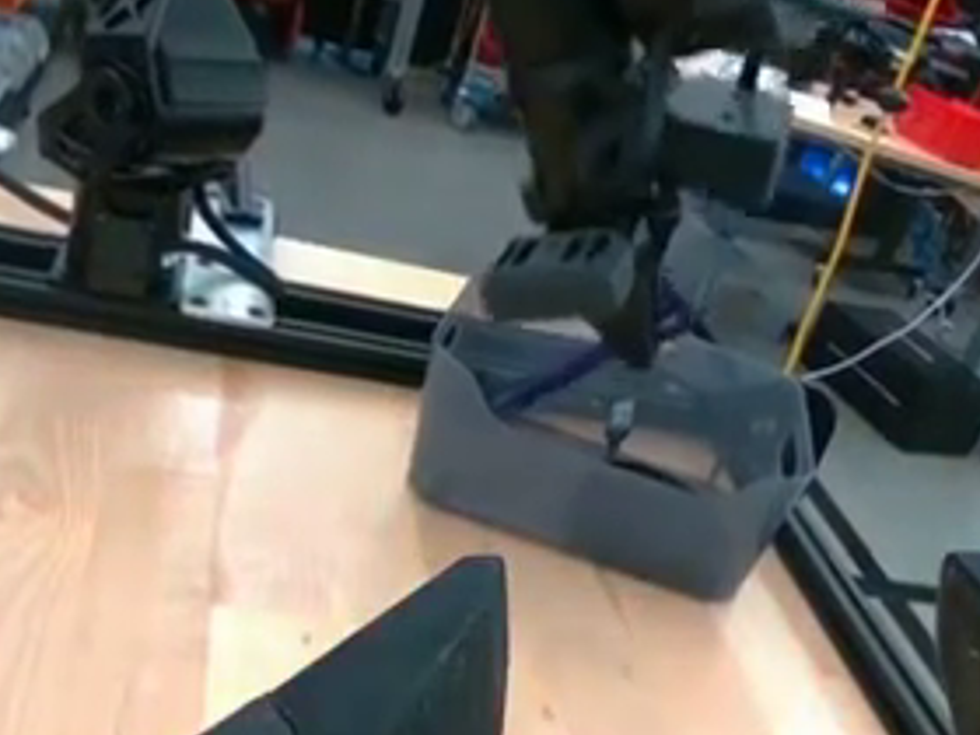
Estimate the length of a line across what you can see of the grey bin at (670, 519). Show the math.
Real size ≈ 17.7 cm
Edges: (430, 375), (793, 502)
Apparent size = sqrt((793 - 430)^2 + (502 - 375)^2) = 385 px
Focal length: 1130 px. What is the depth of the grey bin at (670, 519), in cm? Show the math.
Distance from the camera = focal length * real size / apparent size = 1130 * 17.7 / 385 = 52.0 cm
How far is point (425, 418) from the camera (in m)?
0.527
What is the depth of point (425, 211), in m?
3.264
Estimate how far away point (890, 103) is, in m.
2.696
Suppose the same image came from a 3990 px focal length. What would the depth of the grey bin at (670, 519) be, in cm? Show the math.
Distance from the camera = focal length * real size / apparent size = 3990 * 17.7 / 385 = 183.4 cm
